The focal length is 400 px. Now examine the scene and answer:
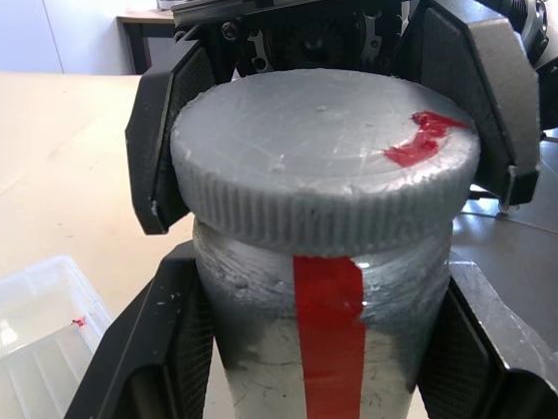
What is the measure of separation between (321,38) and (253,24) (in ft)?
0.066

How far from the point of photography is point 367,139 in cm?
5.9

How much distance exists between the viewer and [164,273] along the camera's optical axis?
0.241 feet

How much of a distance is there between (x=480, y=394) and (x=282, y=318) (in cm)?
3.3

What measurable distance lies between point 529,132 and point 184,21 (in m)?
0.094

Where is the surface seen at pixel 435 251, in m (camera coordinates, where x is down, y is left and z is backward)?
(0.006, -0.024, -0.060)

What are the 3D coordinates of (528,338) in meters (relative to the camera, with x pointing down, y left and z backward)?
(0.020, -0.038, -0.060)

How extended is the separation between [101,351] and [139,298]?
11 mm

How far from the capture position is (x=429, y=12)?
0.299 feet

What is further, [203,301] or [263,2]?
[263,2]

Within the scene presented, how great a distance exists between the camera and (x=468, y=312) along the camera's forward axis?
2.51 inches

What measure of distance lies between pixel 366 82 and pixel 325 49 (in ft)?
0.161

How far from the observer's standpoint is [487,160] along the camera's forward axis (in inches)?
2.52

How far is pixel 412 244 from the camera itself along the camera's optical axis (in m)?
0.057

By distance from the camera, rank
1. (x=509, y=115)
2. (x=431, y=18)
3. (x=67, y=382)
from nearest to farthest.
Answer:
(x=509, y=115), (x=431, y=18), (x=67, y=382)

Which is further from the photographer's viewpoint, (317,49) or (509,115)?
(317,49)

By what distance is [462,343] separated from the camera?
0.063 meters

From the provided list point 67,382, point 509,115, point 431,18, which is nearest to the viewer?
point 509,115

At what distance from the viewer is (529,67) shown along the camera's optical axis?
65 millimetres

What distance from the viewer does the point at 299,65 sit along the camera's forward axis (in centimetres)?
12.0

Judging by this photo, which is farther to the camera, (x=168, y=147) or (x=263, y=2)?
(x=263, y=2)

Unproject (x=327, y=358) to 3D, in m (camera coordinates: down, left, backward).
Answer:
(0.024, -0.008, -0.062)

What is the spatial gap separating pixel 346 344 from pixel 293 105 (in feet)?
0.132
